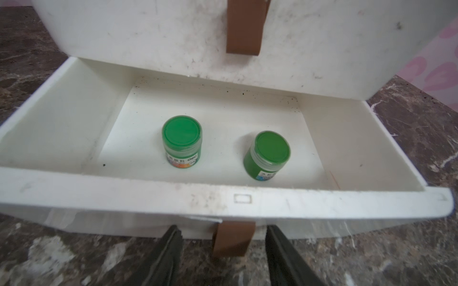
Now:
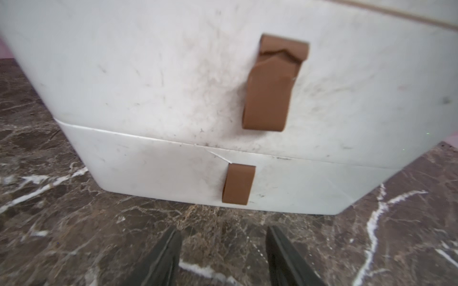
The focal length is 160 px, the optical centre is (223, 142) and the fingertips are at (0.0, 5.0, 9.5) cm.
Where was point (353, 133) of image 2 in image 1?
[322, 62]
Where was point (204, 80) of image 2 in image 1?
[192, 7]
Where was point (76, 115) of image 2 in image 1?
[82, 47]
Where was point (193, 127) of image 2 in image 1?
[186, 57]
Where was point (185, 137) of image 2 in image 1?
[179, 68]
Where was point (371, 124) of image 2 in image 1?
[337, 52]
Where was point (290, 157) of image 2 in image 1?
[270, 88]
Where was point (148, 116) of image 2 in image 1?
[146, 46]
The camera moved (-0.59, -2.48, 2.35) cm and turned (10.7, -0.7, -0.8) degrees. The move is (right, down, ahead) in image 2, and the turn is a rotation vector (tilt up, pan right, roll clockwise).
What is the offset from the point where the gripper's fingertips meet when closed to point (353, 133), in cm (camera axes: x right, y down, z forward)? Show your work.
In image 1: (322, 62)
Lens distortion: small, but non-square pixels can throw off triangulation
Depth ≈ 9.5 cm
Right of the camera = (x - centre x) × depth / focal length = (353 - 223) × 9.5 / 160 = 7.7 cm
Down from the camera = (y - centre y) × depth / focal length = (133 - 142) × 9.5 / 160 = -0.5 cm
Offset = (right, down, depth) - fingertips = (7.7, -0.5, 9.5) - (0.0, 5.0, 9.5) = (7.7, -5.5, 0.0) cm
Between the fingers? no
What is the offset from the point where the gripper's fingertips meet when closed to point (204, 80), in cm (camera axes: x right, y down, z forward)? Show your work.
In image 1: (192, 7)
Lens distortion: small, but non-square pixels can throw off triangulation
Depth ≈ 7.6 cm
Right of the camera ≈ -0.9 cm
Down from the camera ≈ -2.7 cm
Offset = (right, down, depth) - fingertips = (-0.9, -2.7, 7.6) - (0.0, 5.0, 9.5) = (-0.9, -7.7, -1.9) cm
Between the fingers? no
